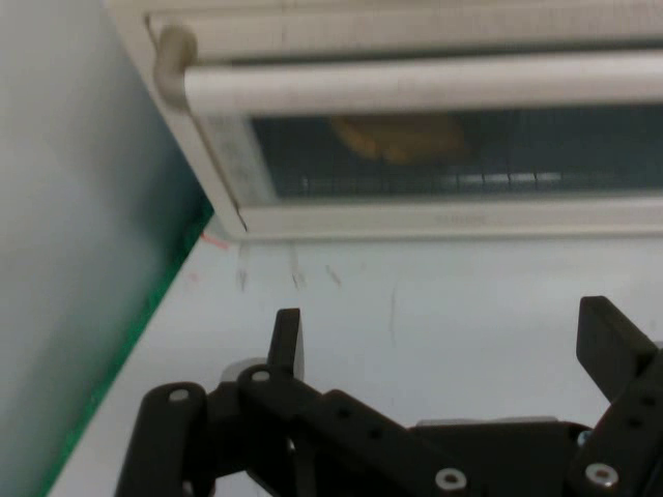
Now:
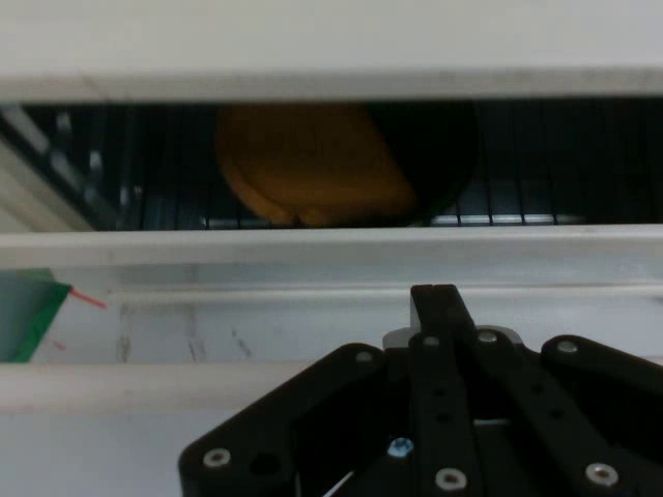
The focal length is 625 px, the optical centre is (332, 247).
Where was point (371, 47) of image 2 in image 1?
out of view
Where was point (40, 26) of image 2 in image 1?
out of view
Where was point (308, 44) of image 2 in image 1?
out of view
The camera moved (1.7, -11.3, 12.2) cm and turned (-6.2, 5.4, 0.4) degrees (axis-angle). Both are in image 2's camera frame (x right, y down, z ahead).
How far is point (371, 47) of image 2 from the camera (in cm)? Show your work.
Match in image 1: out of view, so can't triangulate
Depth ≈ 20.5 cm
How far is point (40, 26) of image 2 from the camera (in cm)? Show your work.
Match in image 1: out of view, so can't triangulate
Depth ≈ 21.2 cm
